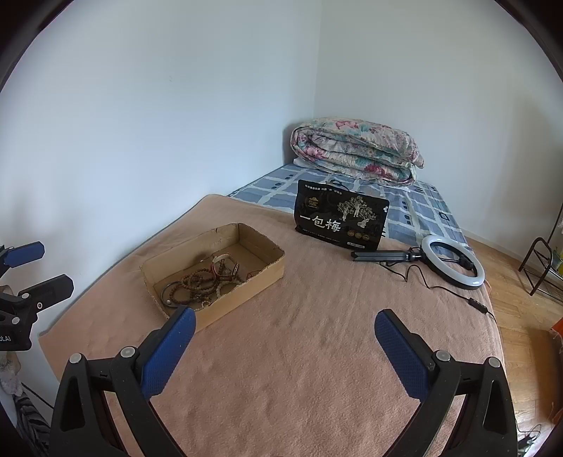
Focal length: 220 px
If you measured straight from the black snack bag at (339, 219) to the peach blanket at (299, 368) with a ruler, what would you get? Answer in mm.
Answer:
Approx. 366 millimetres
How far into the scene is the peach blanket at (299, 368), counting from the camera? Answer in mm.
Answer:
Approx. 292 millimetres
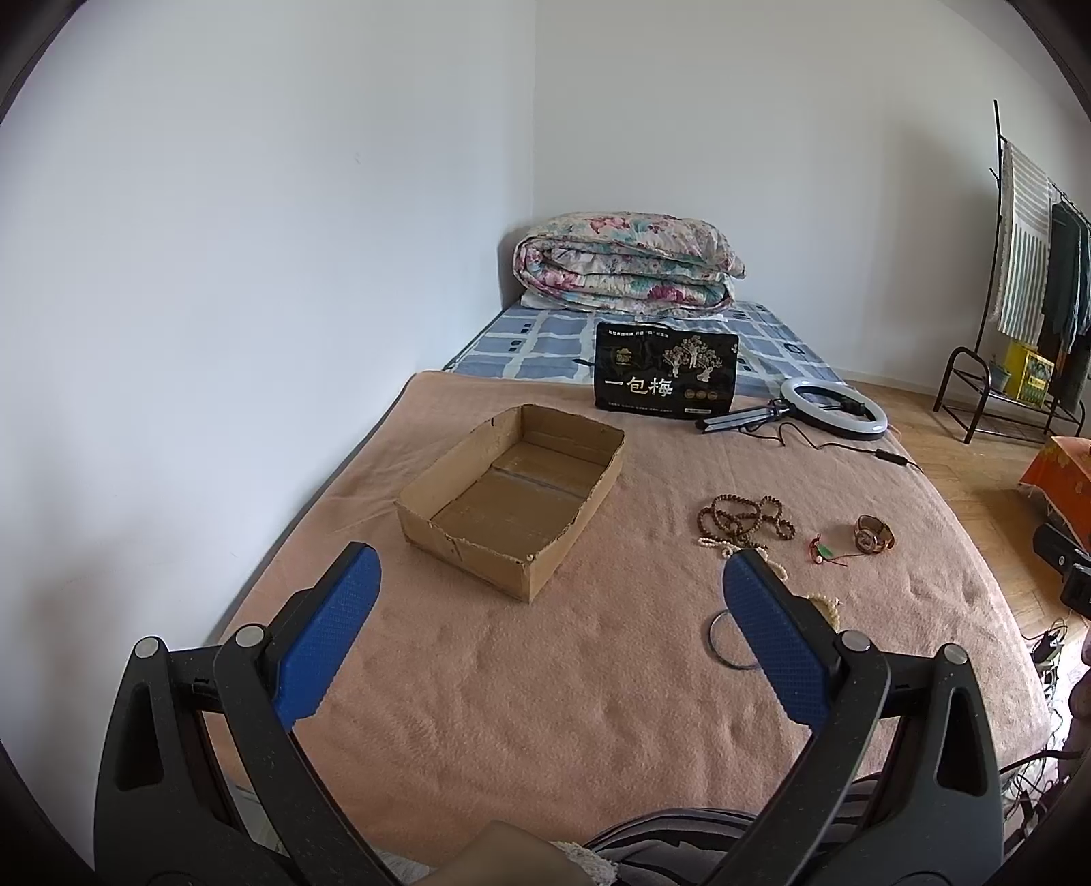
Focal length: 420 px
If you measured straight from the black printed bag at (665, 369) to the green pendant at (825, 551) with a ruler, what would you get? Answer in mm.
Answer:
Approx. 378 millimetres
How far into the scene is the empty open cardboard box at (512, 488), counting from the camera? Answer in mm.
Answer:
Approx. 522 millimetres
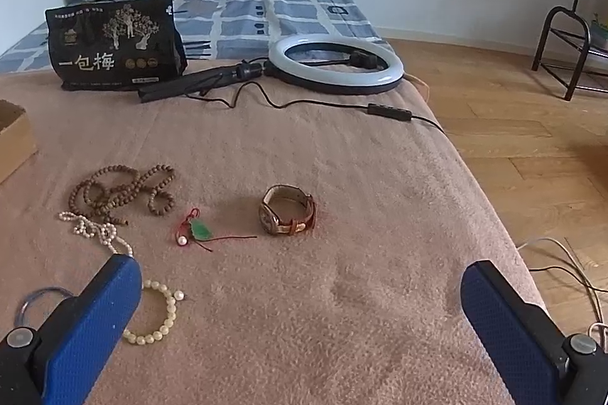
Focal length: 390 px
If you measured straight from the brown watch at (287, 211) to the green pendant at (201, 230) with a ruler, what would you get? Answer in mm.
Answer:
Approx. 93 millimetres
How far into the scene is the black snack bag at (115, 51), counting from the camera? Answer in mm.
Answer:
Approx. 564 millimetres
